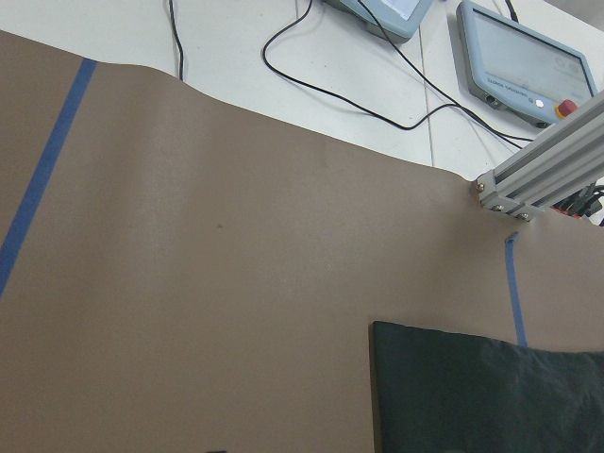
camera to the point at (382, 46) distance pls -> 67.5 cm.
What depth would a depth sensor at the camera report for the point at (241, 123)? -> 36.9 cm.
Range to the point at (461, 358)? -> 34.6 cm.
What distance is the point at (130, 79) from the camera at? -> 34.4 cm.
What depth does the camera see the point at (583, 34) at? -> 97.3 cm.
